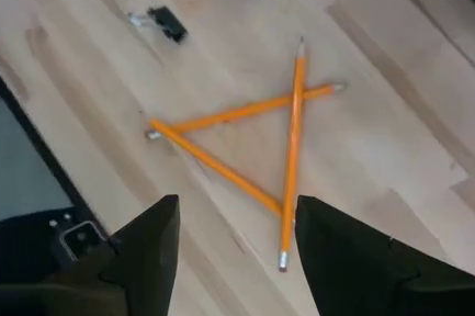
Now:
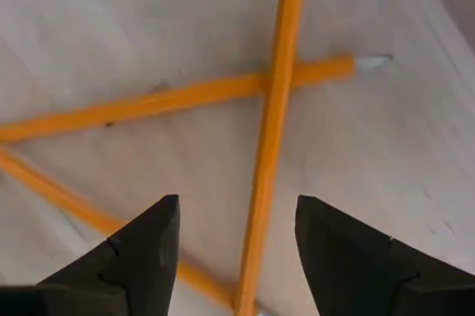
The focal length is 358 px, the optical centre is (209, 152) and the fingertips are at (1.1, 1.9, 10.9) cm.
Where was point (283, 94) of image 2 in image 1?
[298, 104]
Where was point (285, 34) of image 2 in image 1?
[297, 79]
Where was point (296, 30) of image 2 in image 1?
[302, 77]
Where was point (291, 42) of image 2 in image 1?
[300, 82]
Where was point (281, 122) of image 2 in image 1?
[298, 116]
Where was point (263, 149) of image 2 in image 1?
[291, 130]
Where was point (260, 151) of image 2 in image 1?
[290, 131]
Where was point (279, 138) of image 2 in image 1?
[298, 124]
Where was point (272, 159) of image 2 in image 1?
[295, 134]
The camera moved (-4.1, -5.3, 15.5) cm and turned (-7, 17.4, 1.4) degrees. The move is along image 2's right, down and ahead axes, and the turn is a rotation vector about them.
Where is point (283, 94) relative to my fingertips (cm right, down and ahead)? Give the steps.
Match in image 1: (298, 104)
Lens distortion: small
Corrected for the turn = (298, 104) rotated by (7, -17.4, -1.4) degrees = (186, 59)
Shift in x = 186 - 283 = -97 px
Pixels from centre = 186 - 209 = -23 px
Depth = (focal length · move right - pixels from centre · move ahead) / shift = (358 · (-4.1) - (-23) · 15.5) / (-97) = (-1467.8 - (-356.5)) / (-97) = -1111.3 / (-97) = 11.5 cm
Right of the camera = (x - centre x) · depth / focal length = (283 - 209) · 11.5 / 358 = 2.4 cm
Down from the camera = (y - centre y) · depth / focal length = (94 - 152) · 11.5 / 358 = -1.9 cm
From the fingertips = (right, down, depth) - fingertips = (2.4, -1.9, 11.5) - (1.1, 1.9, 10.9) = (1.3, -3.8, 0.6) cm
Between the fingers? no
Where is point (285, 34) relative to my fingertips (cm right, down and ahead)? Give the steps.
Match in image 1: (297, 79)
Lens distortion: small
Corrected for the turn = (297, 79) rotated by (7, -17.4, -1.4) degrees = (185, 34)
Shift in x = 185 - 285 = -100 px
Pixels from centre = 185 - 209 = -24 px
Depth = (focal length · move right - pixels from centre · move ahead) / shift = (358 · (-4.1) - (-24) · 15.5) / (-100) = (-1467.8 - (-372)) / (-100) = -1095.8 / (-100) = 11.0 cm
Right of the camera = (x - centre x) · depth / focal length = (285 - 209) · 11.0 / 358 = 2.3 cm
Down from the camera = (y - centre y) · depth / focal length = (34 - 152) · 11.0 / 358 = -3.6 cm
From the fingertips = (right, down, depth) - fingertips = (2.3, -3.6, 11.0) - (1.1, 1.9, 10.9) = (1.2, -5.5, 0.1) cm
Between the fingers? no
